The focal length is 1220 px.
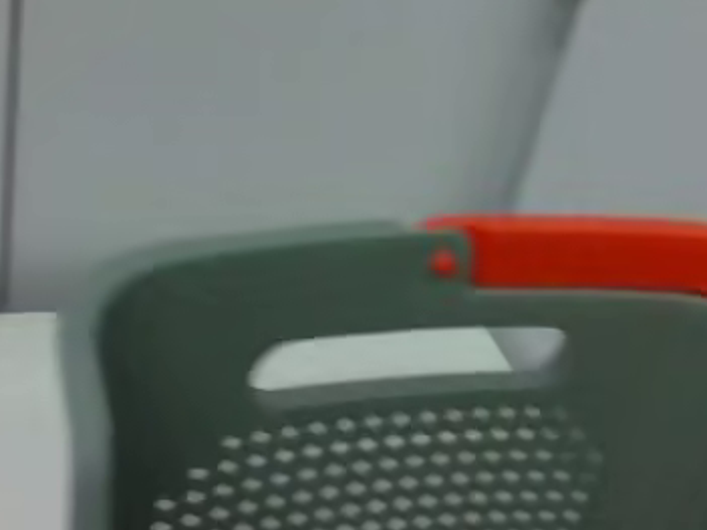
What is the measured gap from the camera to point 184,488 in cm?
39.1

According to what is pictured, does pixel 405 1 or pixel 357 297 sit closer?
pixel 357 297

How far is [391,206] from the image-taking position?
67.9 centimetres

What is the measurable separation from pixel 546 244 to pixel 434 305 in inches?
1.80

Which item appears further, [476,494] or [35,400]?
[35,400]

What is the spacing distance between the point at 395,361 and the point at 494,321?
9.89 inches

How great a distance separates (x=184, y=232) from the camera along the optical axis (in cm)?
63.9

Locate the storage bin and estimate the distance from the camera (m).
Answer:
[307, 458], 0.403 m

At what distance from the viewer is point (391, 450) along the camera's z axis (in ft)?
1.359

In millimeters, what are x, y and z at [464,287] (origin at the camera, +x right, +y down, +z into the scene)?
(35, 7, 382)

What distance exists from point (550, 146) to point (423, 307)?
31.4cm

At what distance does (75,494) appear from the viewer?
277mm

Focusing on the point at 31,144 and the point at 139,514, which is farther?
the point at 31,144

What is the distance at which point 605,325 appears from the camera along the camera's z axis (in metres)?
0.407

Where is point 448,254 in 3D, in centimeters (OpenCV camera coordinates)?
(2.9, -0.3, 37.8)

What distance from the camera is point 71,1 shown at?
549 mm

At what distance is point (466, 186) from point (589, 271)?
0.288 metres

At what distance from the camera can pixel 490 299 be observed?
0.388 m
